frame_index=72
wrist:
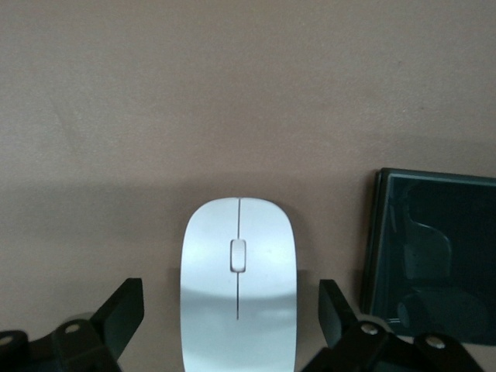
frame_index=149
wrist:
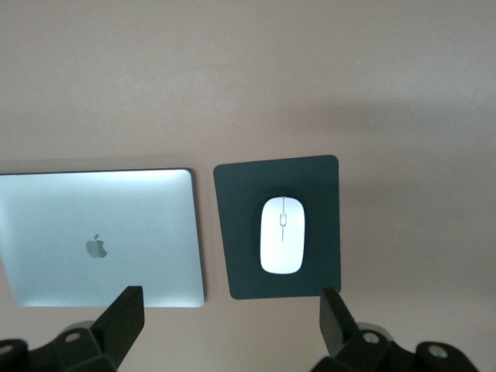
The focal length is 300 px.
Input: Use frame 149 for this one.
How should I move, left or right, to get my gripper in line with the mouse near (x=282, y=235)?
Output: The mouse near (x=282, y=235) lies to the gripper's right.
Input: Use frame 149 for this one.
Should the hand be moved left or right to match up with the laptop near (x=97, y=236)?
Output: Aligning the TCP with the laptop near (x=97, y=236) requires a shift to the left.
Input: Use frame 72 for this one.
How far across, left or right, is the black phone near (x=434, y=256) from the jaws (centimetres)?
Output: The arm's lateral step to align the jaws with the black phone near (x=434, y=256) is 10.0 cm right.
